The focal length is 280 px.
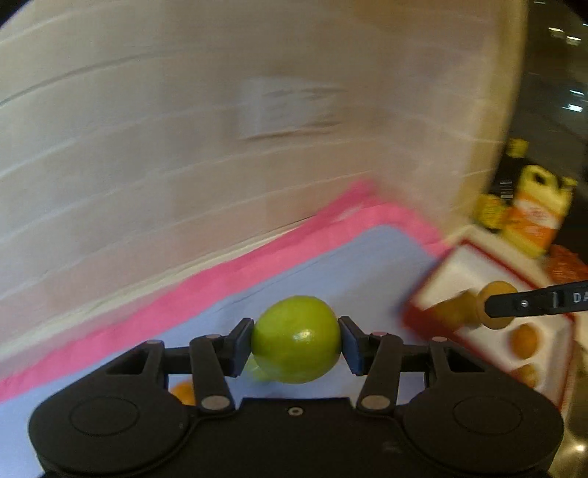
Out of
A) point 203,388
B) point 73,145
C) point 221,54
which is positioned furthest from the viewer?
point 221,54

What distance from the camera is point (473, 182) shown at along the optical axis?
0.490 meters

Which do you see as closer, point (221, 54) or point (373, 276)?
point (221, 54)

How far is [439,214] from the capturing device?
492 millimetres

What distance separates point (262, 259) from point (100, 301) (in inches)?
10.83

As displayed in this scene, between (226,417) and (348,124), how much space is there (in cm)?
50.1

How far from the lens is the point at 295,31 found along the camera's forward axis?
0.288 m

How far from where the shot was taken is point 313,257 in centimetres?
48.4

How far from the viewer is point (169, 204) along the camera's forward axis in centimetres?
33.4

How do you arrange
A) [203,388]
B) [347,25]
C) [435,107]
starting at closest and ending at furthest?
[203,388] < [347,25] < [435,107]

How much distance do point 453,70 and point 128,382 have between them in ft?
1.853

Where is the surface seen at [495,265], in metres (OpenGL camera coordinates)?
(0.381, -0.019, -0.422)

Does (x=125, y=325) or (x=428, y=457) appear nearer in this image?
(x=428, y=457)

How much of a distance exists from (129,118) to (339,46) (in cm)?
33.0

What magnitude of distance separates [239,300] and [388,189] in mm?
401

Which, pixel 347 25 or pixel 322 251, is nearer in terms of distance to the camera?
pixel 347 25

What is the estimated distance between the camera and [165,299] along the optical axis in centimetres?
37.4

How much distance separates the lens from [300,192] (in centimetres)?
47.8

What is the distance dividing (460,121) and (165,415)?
536 millimetres

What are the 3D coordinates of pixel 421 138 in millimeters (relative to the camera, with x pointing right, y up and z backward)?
(244, 228, -460)

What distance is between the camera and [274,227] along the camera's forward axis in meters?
0.488

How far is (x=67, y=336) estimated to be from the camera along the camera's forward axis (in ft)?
0.944

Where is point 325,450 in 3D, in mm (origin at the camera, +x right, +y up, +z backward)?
(6, -38, -43)
